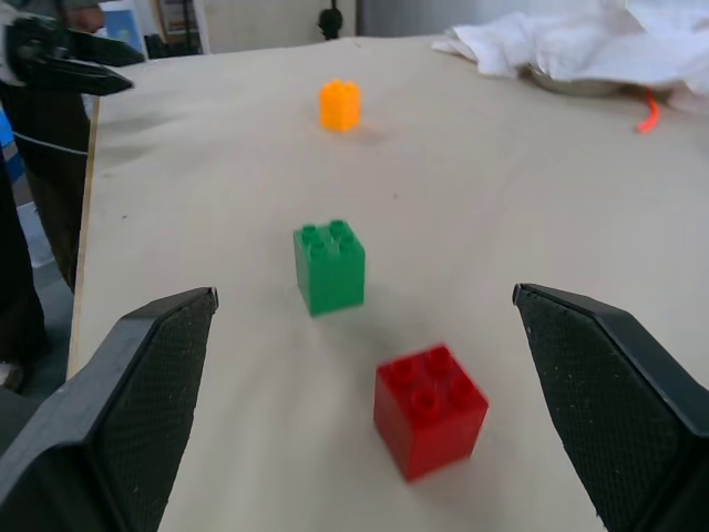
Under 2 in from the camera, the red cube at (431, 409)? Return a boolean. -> false
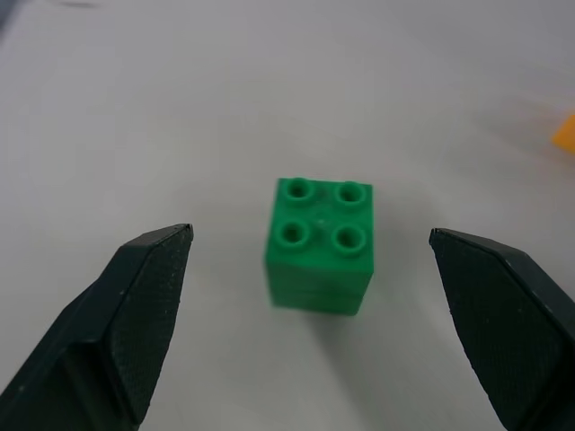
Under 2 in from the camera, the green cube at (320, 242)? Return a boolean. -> false
